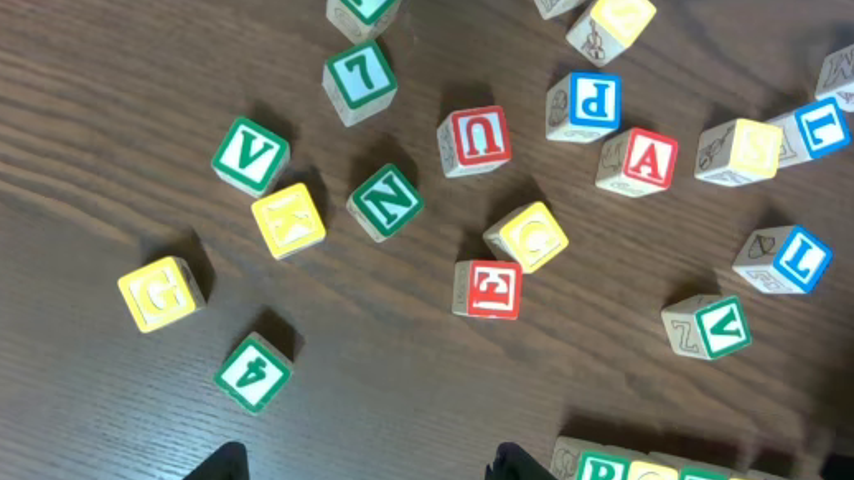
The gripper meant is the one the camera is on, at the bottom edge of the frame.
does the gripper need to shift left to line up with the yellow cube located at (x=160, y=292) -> Yes.
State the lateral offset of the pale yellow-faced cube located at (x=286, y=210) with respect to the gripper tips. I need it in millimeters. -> Roughly 40 mm to the left.
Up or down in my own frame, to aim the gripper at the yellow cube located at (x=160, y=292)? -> It's down in the gripper's frame.
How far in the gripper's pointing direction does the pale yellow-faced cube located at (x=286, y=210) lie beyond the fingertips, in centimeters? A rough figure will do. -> 19 cm ahead.
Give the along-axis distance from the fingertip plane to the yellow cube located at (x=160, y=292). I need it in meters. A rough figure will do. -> The yellow cube located at (x=160, y=292): 0.17 m.
